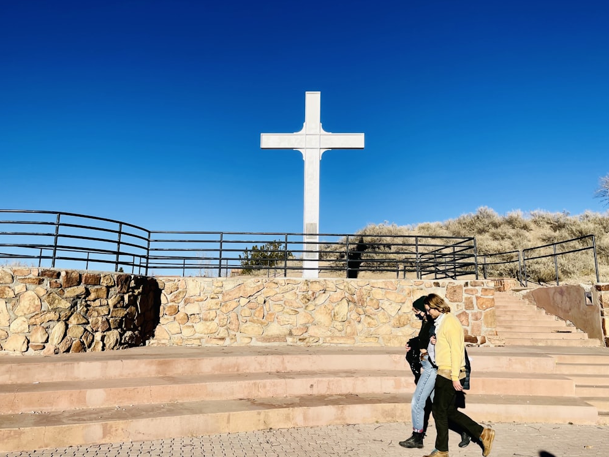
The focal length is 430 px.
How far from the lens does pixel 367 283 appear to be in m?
9.82

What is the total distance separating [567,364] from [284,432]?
598 centimetres

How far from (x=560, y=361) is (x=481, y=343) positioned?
1.64 meters

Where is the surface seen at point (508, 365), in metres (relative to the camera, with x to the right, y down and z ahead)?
(3.68, 2.48, 7.76)

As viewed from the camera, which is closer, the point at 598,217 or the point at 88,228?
the point at 88,228

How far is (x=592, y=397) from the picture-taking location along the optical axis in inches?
283

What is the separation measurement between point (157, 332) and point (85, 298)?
1.96 metres

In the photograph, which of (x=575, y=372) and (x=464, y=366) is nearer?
(x=464, y=366)

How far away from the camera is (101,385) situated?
239 inches

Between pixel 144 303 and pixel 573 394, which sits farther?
pixel 144 303

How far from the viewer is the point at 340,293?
9.68 metres

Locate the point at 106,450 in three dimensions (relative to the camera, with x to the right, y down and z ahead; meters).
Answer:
(-2.21, 2.47, 4.78)

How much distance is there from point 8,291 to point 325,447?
5.81m

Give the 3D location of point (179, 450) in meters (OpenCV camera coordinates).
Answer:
(-1.39, 2.48, 4.79)

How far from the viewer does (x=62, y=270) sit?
7523 millimetres

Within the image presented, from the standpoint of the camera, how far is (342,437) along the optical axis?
544 cm

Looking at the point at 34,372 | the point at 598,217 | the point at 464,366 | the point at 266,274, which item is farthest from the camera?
the point at 598,217

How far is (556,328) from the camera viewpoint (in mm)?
11046

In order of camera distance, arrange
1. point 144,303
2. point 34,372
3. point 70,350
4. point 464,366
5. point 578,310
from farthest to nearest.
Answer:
1. point 578,310
2. point 144,303
3. point 70,350
4. point 34,372
5. point 464,366

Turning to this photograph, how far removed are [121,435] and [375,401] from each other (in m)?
3.44

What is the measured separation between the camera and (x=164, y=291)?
9.43 metres

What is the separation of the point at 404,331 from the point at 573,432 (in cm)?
412

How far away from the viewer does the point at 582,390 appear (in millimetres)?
7288
